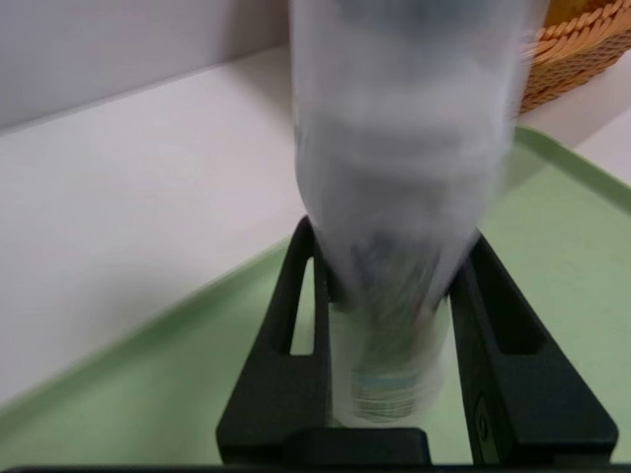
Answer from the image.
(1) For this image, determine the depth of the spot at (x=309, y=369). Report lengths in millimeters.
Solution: Around 75 millimeters
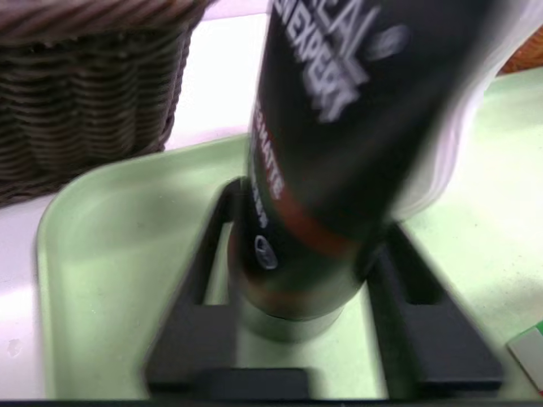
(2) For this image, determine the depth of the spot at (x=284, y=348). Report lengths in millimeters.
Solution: Around 136 millimeters
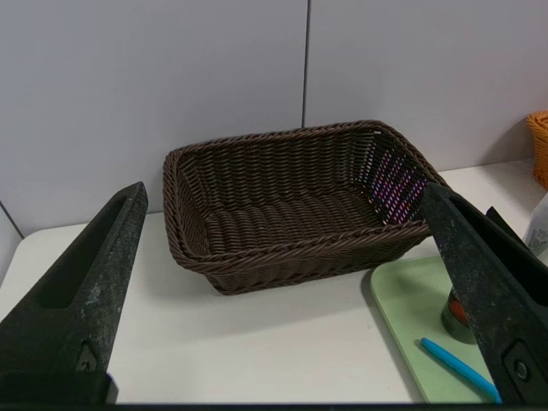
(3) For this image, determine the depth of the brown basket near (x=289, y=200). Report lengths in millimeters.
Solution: Around 521 millimeters
